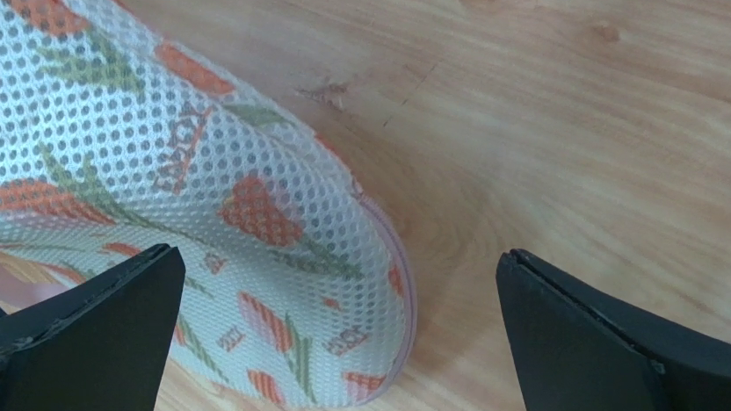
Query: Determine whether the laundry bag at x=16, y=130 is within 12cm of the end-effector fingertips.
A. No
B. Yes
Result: B
